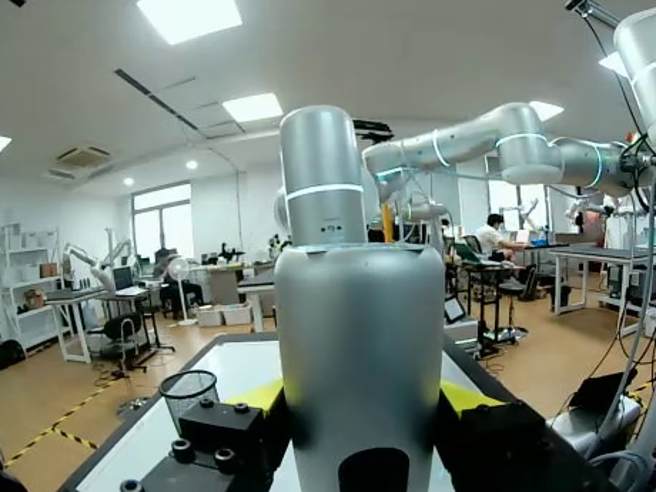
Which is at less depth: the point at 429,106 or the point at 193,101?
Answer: The point at 193,101.
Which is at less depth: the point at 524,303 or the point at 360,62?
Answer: The point at 360,62.
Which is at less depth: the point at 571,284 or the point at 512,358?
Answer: The point at 512,358.
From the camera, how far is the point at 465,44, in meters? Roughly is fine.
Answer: 2.0 meters.
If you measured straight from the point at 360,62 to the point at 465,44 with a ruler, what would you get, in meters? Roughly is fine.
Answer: 1.0 meters.
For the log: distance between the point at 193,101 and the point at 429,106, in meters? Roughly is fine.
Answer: 2.8 meters.
